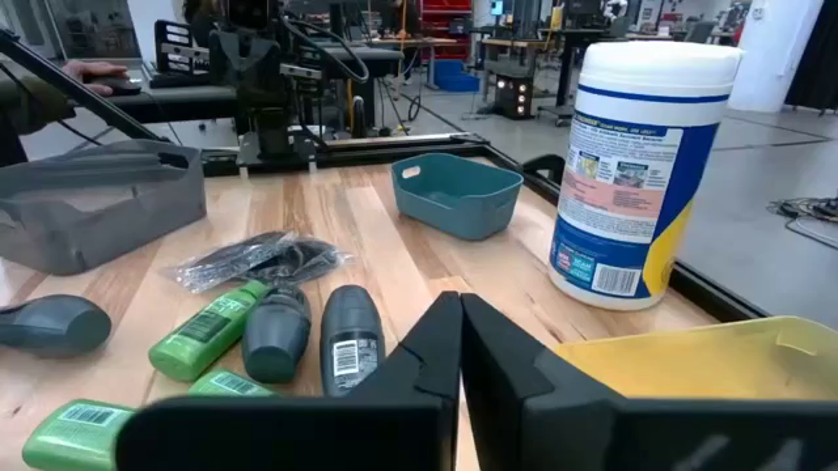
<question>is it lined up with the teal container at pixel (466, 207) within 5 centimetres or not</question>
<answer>no</answer>
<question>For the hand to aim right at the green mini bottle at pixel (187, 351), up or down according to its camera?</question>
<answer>down</answer>
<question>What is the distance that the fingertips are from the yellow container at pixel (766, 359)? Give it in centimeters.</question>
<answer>~26.4 centimetres</answer>
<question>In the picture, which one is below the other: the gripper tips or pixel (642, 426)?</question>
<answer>pixel (642, 426)</answer>
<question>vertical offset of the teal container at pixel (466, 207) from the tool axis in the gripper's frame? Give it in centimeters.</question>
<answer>down: 7.5 centimetres</answer>
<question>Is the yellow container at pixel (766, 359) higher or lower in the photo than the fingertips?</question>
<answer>lower</answer>
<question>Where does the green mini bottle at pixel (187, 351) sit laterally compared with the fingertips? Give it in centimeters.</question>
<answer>left: 16.8 centimetres</answer>
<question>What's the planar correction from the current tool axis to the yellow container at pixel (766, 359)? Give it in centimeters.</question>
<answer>right: 20.7 centimetres; down: 10.7 centimetres</answer>
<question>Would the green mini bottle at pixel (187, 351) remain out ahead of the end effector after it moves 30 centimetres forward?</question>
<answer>no</answer>
